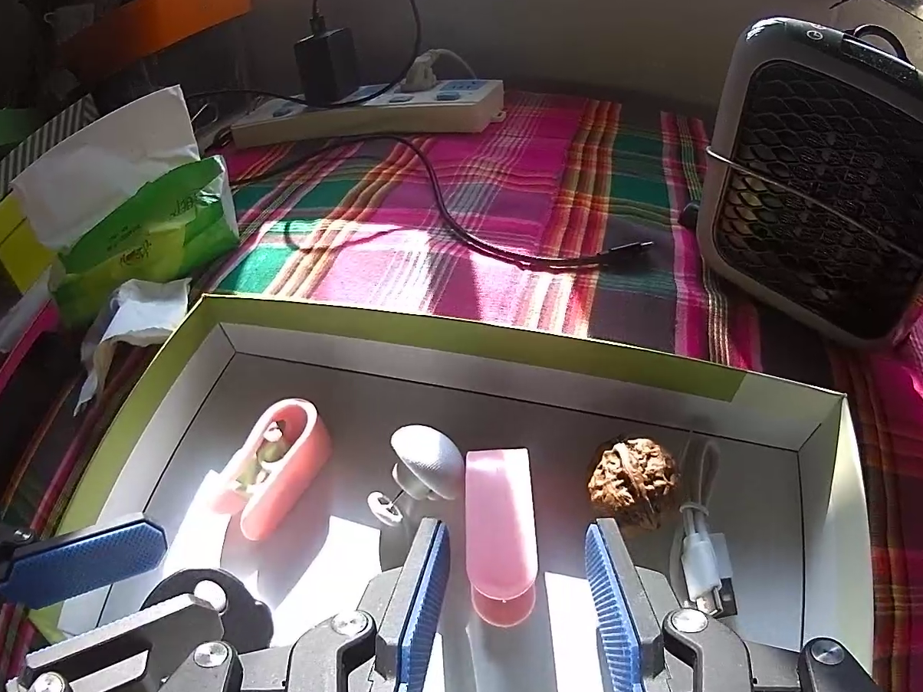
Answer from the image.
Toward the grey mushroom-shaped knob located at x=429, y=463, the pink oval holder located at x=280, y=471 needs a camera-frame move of 4.9 centimeters right, 0.4 centimeters up and 0.6 centimeters back.
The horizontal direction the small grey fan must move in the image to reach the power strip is left.
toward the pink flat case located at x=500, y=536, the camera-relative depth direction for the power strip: closer
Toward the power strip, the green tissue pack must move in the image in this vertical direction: up.
